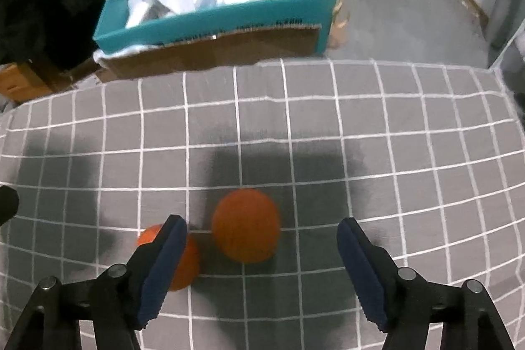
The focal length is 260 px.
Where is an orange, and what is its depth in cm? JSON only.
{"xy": [246, 217], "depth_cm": 14.2}
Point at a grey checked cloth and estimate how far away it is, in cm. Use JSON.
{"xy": [422, 151], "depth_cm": 18.3}
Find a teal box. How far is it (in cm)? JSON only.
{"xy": [311, 8], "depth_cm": 30.2}
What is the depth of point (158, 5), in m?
0.34
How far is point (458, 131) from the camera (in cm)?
18.1
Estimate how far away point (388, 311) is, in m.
0.06
